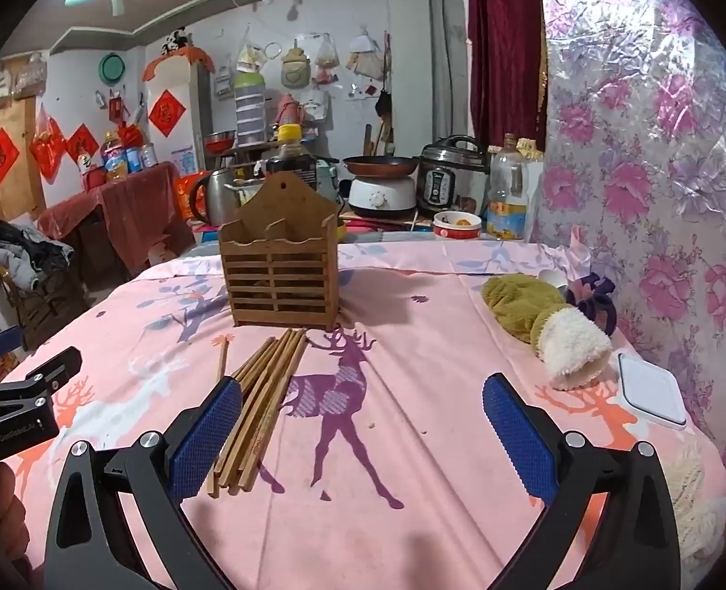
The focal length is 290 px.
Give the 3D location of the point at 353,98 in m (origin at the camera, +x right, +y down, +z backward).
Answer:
(-0.080, -1.616, -2.009)

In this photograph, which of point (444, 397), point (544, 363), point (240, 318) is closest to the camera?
point (444, 397)

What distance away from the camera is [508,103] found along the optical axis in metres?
0.709

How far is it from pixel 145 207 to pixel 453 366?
2049mm

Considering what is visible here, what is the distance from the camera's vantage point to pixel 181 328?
36.2 centimetres

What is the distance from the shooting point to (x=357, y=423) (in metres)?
0.232

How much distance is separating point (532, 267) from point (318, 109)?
2.151 m

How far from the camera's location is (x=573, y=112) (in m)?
0.399

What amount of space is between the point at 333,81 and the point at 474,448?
8.423 feet

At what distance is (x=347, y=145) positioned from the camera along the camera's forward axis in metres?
2.244

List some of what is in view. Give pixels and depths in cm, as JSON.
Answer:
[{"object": "desk", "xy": [410, 513], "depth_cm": 15.5}]

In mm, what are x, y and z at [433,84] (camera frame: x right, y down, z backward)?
(538, -1613, -1775)

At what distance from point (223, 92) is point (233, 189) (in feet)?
6.108

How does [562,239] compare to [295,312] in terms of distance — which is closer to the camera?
[295,312]

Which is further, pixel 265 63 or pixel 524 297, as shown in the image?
pixel 265 63

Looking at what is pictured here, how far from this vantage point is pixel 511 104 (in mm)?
691

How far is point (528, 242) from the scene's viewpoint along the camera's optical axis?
0.654 meters

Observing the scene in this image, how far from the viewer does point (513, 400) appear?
84 mm
